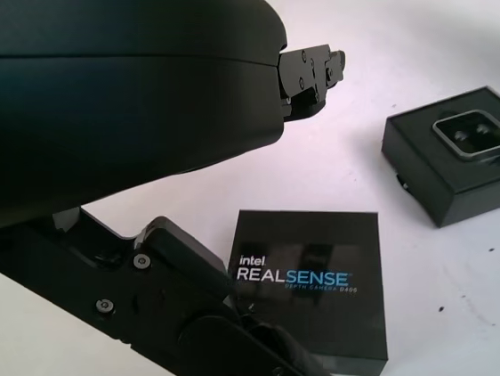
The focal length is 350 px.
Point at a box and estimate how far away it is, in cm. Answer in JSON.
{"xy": [456, 189], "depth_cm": 21.6}
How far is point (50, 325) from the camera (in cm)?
23.9
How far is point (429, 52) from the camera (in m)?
0.35
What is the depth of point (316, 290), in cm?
19.3
